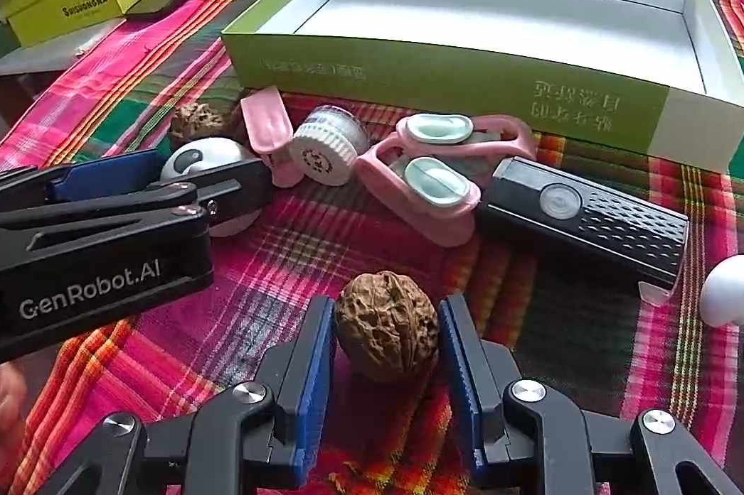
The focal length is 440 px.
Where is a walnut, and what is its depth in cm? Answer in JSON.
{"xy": [385, 326], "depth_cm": 10.6}
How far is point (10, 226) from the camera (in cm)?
8.1
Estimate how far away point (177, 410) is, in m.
0.120
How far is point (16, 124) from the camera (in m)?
0.289
